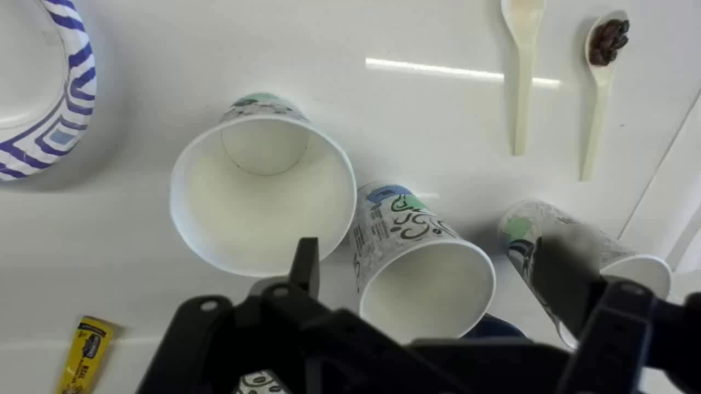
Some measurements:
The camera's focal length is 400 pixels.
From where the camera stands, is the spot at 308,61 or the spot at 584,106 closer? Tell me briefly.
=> The spot at 308,61, I think.
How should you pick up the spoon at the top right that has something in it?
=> Grip it gently by the handle and keep it level so the dark beans in it don't spill.
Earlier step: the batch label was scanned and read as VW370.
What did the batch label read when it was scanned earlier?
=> It read VW370.
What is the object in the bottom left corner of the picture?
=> It is a small yellow packet with dark printing on it.
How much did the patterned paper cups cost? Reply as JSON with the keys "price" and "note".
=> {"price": null, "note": "The photo doesn't show what the cups cost, so I can't tell."}
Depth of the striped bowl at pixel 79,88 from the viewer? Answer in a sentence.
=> It's 224 millimetres away.
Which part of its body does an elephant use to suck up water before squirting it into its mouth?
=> An elephant uses its trunk to suck up water.
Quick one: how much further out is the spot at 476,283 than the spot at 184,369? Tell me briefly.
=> Close to 179 millimetres.
